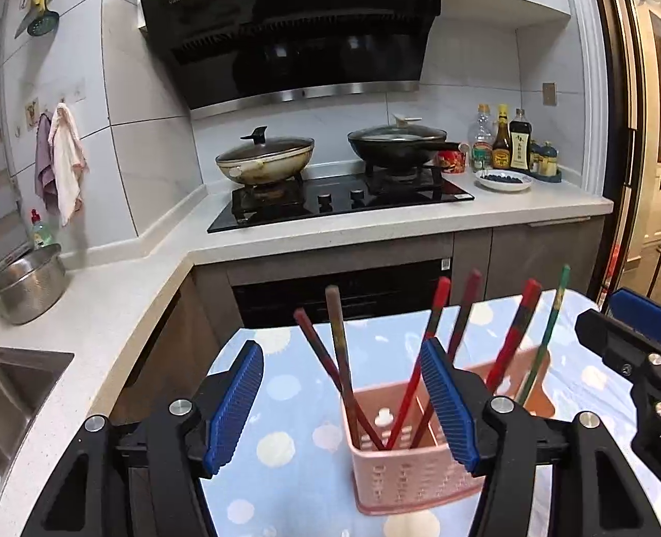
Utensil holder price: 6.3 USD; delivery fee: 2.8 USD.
Which is closest to the camera between the corner countertop located at [134, 287] and the pink perforated utensil holder located at [417, 472]?
=> pink perforated utensil holder
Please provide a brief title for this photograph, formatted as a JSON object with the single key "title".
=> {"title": "Robotic Grippers at Work in a Home Kitchen"}
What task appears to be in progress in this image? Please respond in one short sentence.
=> A robot appears to be handling chopstick-like sticks in a pink holder.
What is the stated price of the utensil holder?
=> 6.3 USD
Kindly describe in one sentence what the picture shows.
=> The picture shows black gripper jaws with blue pads in front of a pink holder of coloured sticks on a dotted tablecloth, with two lidded pans on a hob in the kitchen behind.
Which is the more distant of the blue dotted cloth located at [288, 492] and the spot at pixel [544, 256]?
=> spot at pixel [544, 256]
